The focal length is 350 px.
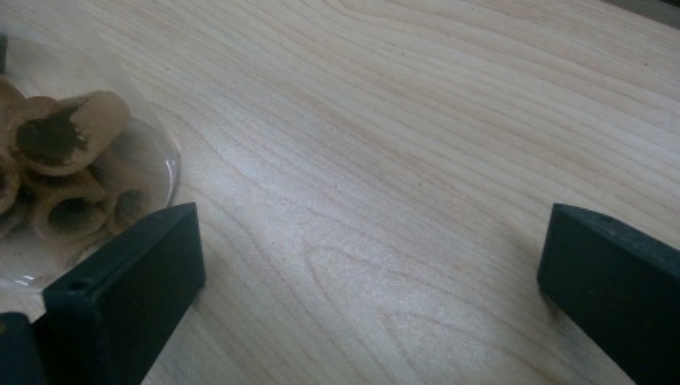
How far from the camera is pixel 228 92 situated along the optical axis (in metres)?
0.138

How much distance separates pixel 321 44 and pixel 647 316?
0.138 meters

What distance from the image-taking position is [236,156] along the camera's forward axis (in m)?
0.124

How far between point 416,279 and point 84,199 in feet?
0.297

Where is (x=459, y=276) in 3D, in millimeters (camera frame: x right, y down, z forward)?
(35, 24, 102)

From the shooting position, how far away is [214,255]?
107mm

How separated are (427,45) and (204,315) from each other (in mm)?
132

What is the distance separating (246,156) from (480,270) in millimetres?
85

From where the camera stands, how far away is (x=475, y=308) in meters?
0.097

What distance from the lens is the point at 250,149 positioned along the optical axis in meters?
0.125

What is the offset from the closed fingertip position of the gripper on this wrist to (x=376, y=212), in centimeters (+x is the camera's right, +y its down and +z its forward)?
(0.3, 0.0, -0.1)

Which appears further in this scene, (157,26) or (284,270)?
(157,26)

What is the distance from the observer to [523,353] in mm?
92

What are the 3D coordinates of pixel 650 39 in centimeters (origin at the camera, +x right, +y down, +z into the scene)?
(12.9, -6.4, 14.5)

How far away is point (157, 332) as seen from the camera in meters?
0.069

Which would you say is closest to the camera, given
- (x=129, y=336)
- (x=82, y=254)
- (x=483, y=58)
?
(x=129, y=336)

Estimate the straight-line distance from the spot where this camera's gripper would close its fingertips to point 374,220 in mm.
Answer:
4

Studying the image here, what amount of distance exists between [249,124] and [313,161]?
0.030 meters

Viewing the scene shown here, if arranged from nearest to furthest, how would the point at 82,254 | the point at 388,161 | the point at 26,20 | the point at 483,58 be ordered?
the point at 82,254 → the point at 388,161 → the point at 483,58 → the point at 26,20

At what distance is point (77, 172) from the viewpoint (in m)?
0.085

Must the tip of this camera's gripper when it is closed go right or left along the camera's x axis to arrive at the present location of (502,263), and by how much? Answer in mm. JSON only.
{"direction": "right", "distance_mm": 39}

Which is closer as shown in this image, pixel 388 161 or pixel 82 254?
pixel 82 254

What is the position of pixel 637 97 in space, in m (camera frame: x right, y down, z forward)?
(0.113, -0.036, 0.131)

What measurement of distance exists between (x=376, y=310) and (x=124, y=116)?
0.096 m

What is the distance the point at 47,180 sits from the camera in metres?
0.079

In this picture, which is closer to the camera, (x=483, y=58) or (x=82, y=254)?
(x=82, y=254)

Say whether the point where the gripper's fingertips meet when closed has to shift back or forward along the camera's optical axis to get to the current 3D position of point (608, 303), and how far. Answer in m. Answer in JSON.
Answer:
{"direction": "back", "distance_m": 0.045}
